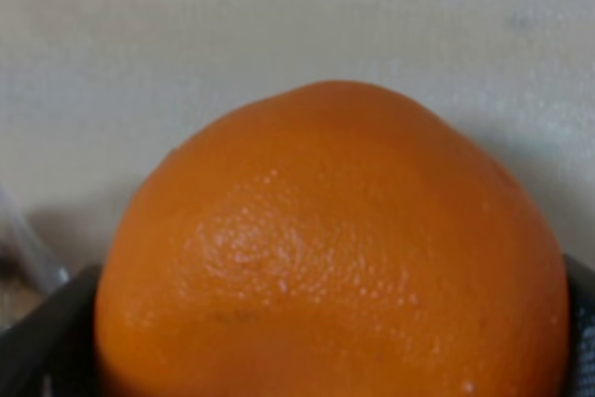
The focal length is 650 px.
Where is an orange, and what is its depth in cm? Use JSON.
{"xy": [327, 247], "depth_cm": 8.0}
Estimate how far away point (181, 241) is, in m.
0.083
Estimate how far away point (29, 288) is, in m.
0.132
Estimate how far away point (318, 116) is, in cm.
8.8
